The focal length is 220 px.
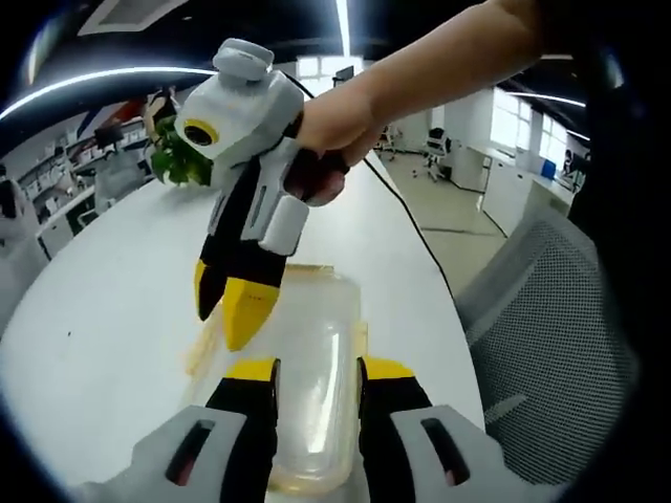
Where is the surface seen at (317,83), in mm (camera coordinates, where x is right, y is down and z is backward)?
(-277, -3965, -4031)

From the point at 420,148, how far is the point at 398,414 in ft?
18.19

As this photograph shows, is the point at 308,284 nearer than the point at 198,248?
Yes

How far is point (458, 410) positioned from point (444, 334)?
0.09 metres

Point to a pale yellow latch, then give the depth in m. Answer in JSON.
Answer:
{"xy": [202, 351], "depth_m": 0.199}

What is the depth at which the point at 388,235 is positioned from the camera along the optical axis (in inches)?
15.31

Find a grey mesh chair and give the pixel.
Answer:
(545, 335)

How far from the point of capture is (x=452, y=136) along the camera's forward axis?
10.279ft

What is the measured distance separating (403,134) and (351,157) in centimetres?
532.1

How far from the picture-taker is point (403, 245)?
1.190 feet

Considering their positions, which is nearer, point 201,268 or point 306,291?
point 201,268

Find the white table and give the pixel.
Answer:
(115,283)

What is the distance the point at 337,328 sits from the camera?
0.765 feet

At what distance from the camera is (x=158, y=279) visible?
289 mm

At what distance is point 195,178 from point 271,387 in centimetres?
63.8

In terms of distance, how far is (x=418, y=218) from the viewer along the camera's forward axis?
221.1 centimetres

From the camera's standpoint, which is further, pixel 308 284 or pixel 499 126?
pixel 499 126

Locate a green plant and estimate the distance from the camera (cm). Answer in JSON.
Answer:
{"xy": [173, 157], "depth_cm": 44.8}

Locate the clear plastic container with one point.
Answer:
(315, 325)

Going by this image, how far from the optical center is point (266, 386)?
76 mm

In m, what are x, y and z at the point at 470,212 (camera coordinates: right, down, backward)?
(1.816, -0.541, -2.408)

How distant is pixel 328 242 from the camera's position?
14.56 inches

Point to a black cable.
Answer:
[413,222]
